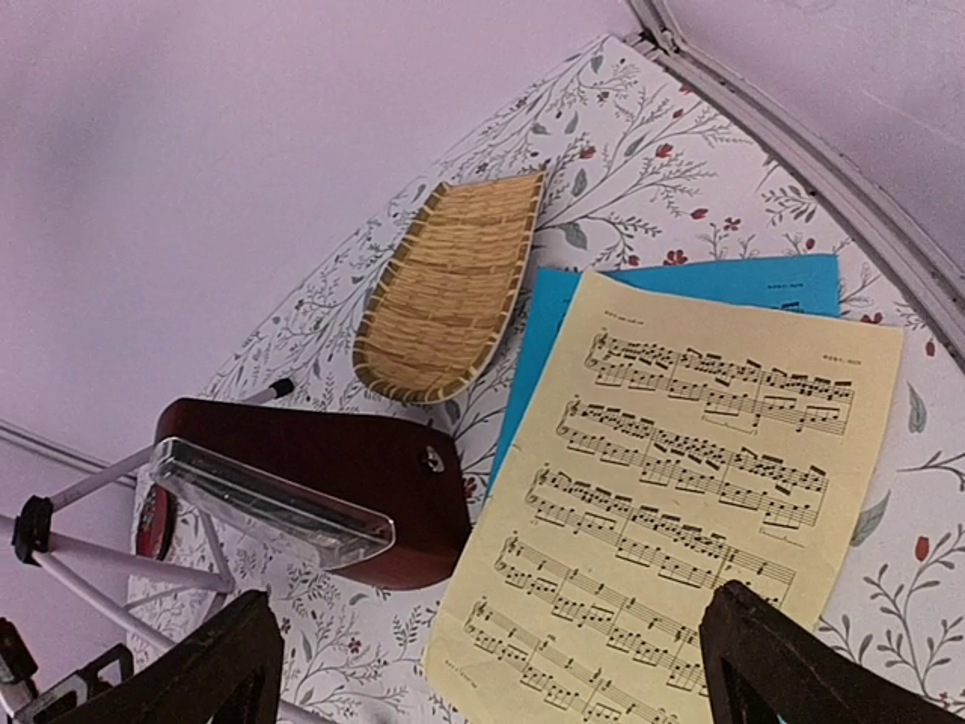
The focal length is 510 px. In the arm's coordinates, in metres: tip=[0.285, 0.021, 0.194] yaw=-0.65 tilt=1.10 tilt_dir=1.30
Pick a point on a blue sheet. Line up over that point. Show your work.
Blue sheet: pixel (781, 282)
Going straight down, the gripper lands at: (710, 609)
Gap right in the picture ≈ 0.080 m
Gap up in the picture ≈ 0.166 m
Picture right, in the arm's axes = (cos(yaw), sin(yaw)) = (cos(-0.65), sin(-0.65)) = (0.796, -0.605)
Picture up, in the arm's axes = (-sin(yaw), cos(yaw)) = (0.605, 0.796)
Move = gap right × picture right + gap up × picture up = 0.080 × (0.796, -0.605) + 0.166 × (0.605, 0.796) = (0.164, 0.084) m
Goal = tip + move = (0.285, 0.021) + (0.164, 0.084) = (0.449, 0.105) m
Length of the move = √(0.164² + 0.084²) = 0.184 m
Lined up to begin with (within 0.02 m)? 0.184 ≥ 0.02, so no
